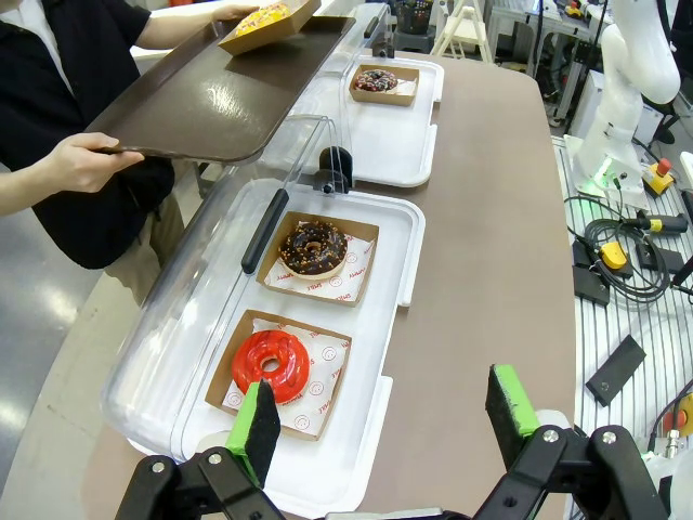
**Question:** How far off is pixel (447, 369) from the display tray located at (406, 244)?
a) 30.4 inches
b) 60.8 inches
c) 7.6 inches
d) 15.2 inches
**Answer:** c

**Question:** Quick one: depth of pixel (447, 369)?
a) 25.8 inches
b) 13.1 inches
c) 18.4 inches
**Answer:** c

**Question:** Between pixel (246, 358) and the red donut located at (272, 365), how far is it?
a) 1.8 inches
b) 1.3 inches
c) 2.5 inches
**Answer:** b

